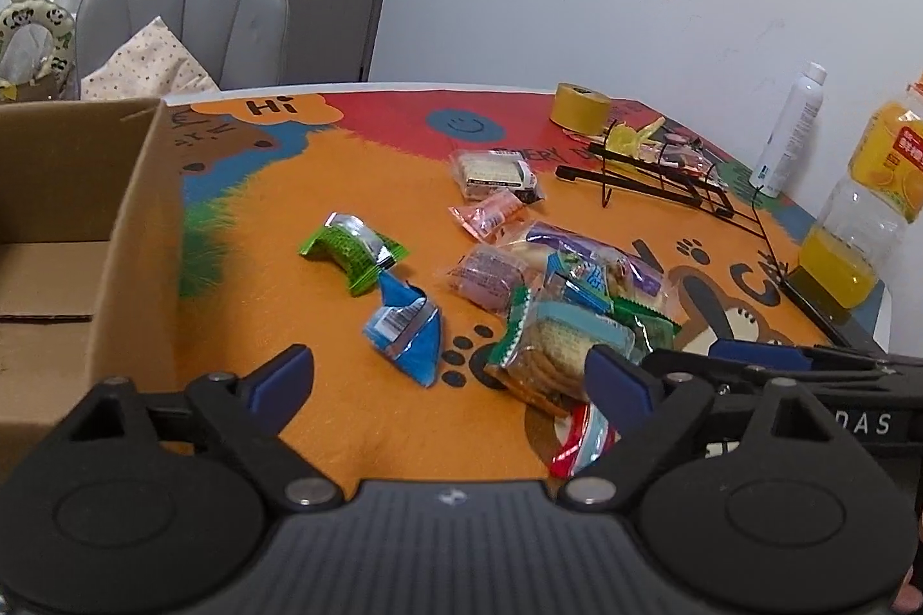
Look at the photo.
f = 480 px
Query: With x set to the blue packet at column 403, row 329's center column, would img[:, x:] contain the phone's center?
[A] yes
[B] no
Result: A
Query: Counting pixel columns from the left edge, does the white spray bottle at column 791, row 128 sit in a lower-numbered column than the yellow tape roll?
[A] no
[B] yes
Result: A
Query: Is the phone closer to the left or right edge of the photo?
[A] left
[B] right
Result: B
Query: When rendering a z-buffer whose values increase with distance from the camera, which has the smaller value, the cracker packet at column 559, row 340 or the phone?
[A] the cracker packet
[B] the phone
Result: A
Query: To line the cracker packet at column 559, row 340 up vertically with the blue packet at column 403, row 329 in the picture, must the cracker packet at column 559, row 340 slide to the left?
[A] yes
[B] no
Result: A
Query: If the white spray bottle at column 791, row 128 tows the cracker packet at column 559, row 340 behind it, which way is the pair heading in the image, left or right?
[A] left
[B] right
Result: B
